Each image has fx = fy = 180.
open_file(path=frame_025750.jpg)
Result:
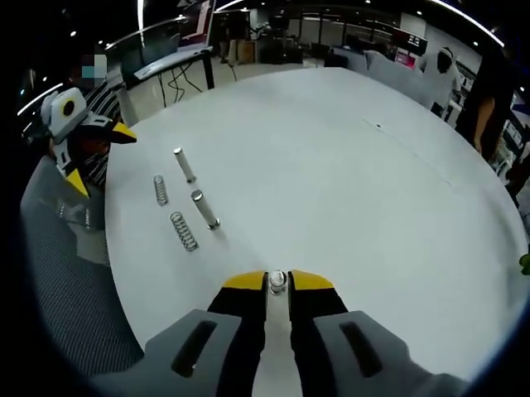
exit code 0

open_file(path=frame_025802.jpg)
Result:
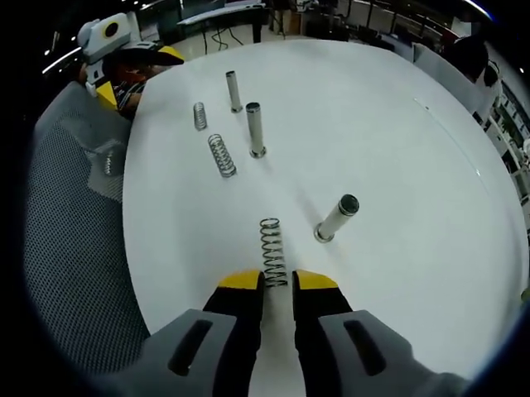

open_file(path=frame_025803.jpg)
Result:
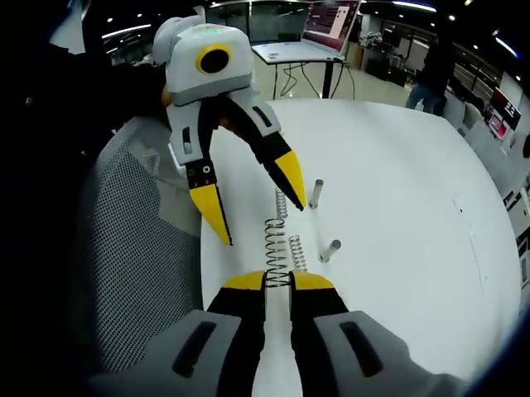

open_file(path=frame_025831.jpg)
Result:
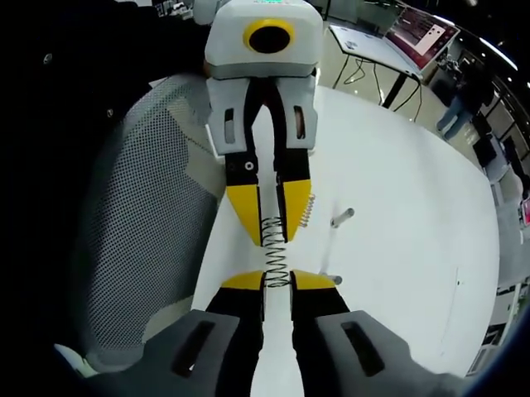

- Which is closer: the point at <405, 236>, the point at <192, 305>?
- It looks like the point at <192, 305> is nearer.
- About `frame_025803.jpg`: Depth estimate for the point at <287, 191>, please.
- I'd estimate 0.148 meters.
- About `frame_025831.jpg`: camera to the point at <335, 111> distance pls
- Roughly 0.375 meters.
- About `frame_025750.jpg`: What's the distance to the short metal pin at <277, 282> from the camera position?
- Around 0.117 meters.
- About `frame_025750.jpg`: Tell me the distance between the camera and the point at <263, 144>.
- 0.291 meters, roughly.
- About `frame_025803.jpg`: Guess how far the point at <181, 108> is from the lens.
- That's 0.125 meters.
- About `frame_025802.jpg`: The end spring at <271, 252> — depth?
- I'd estimate 0.130 meters.
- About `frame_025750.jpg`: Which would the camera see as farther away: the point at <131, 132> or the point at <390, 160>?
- Probably the point at <390, 160>.
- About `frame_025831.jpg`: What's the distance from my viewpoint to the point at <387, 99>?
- About 0.586 meters.
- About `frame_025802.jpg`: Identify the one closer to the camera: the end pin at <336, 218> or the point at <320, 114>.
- Should be the end pin at <336, 218>.
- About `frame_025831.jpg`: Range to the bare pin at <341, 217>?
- I'd say 0.227 meters.
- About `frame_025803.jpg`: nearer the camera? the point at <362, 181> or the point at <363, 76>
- I'd say the point at <362, 181>.
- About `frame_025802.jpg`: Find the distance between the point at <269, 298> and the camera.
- Looks like 0.113 meters.
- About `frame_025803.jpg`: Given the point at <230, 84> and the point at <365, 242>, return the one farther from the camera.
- My answer is the point at <365, 242>.
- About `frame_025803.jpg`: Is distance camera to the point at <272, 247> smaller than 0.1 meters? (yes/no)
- no
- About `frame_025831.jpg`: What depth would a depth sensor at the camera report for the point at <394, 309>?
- 0.200 meters from the camera.
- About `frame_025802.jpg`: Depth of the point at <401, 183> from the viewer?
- Roughly 0.157 meters.
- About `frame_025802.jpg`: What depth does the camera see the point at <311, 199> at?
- The point at <311, 199> sits about 0.151 meters away.
